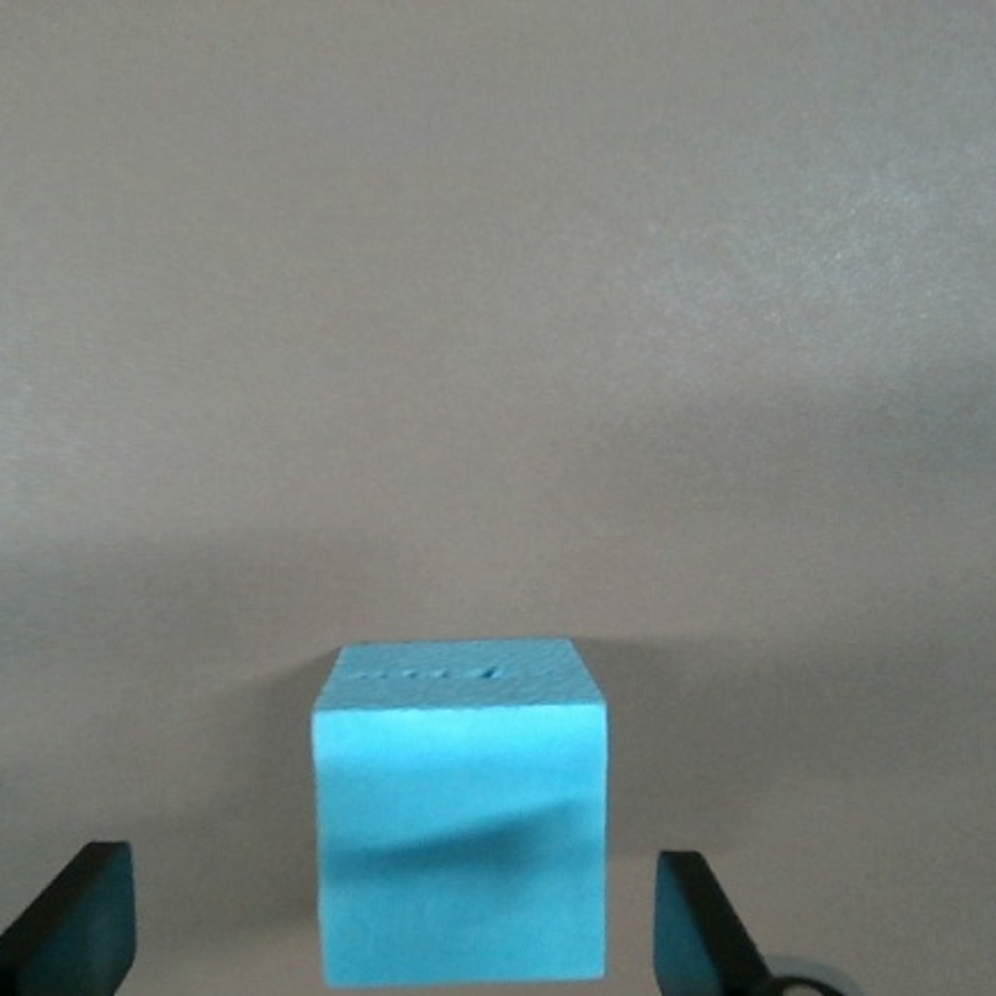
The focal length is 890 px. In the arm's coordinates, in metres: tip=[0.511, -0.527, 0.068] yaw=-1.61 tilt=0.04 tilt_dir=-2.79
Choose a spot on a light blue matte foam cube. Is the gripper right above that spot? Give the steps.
Light blue matte foam cube: pixel (461, 813)
Spot straight below the gripper: (396, 881)
Error right in the image ≈ 0.013 m
Error up in the image ≈ 0.013 m
Image right, in the arm's axes = (cos(yaw), sin(yaw)) = (cos(-1.61), sin(-1.61)) = (-0.039, -0.999)
Image up, in the arm's axes = (-sin(yaw), cos(yaw)) = (0.999, -0.039)
Move = error right × image right + error up × image up = 0.013 × (-0.039, -0.999) + 0.013 × (0.999, -0.039) = (0.012, -0.013) m
Goal = tip + move = (0.511, -0.527) + (0.012, -0.013) = (0.523, -0.540) m
Length of the move = √(0.012² + (-0.013)²) = 0.018 m
Lined up (within 0.02 m)? 0.018 < 0.02, so yes
